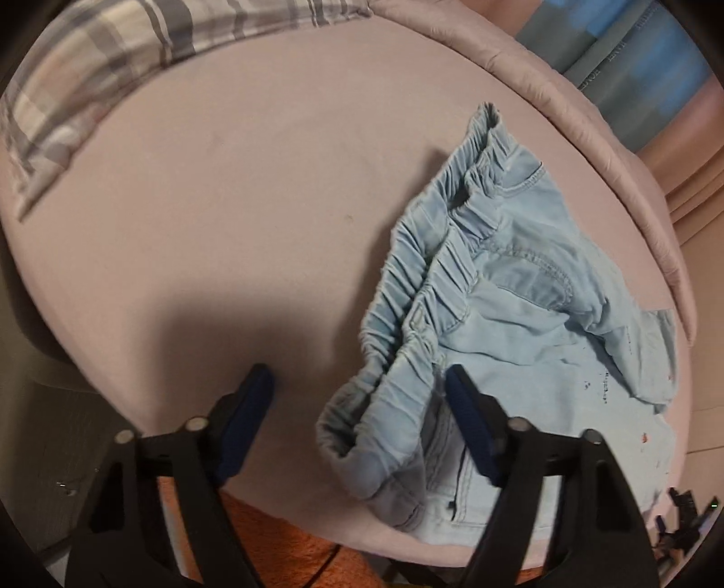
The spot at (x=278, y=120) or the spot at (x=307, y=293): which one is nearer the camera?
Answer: spot at (x=307, y=293)
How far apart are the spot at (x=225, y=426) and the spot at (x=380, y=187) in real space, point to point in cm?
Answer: 15.4
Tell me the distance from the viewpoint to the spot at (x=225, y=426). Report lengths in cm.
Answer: 6.9
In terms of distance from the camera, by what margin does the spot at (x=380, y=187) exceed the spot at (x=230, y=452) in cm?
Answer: 10.1
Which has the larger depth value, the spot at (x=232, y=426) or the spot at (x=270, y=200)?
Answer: spot at (x=270, y=200)
